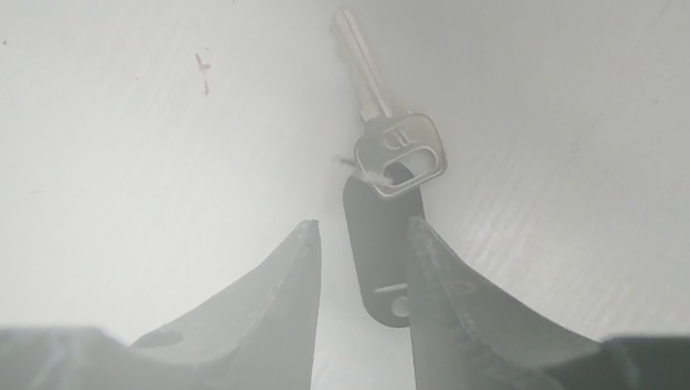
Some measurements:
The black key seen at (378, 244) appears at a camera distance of 15.6 cm.
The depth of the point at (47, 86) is 16.1 cm.
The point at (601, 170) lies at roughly 15.5 cm from the camera.
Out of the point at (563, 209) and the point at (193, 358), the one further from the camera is the point at (563, 209).
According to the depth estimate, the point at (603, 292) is 16.1 cm from the camera.
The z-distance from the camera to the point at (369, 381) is 17.1 cm.
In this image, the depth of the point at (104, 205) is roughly 16.6 cm.
